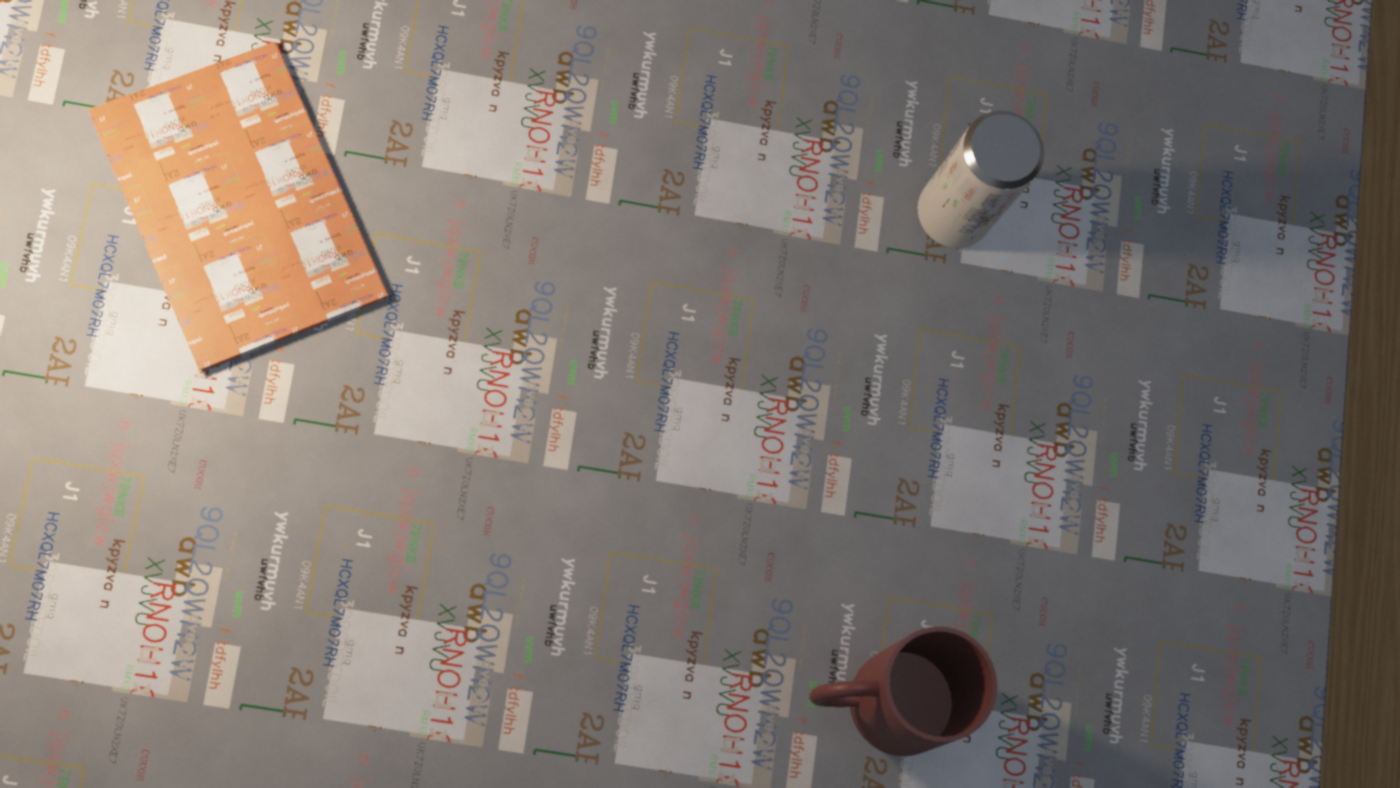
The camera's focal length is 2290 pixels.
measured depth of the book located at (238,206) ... 1.50 m
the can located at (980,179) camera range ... 1.45 m
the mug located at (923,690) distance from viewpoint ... 1.50 m
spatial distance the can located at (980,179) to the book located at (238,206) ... 0.48 m
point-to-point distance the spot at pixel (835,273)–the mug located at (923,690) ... 0.29 m
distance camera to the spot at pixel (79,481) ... 1.46 m
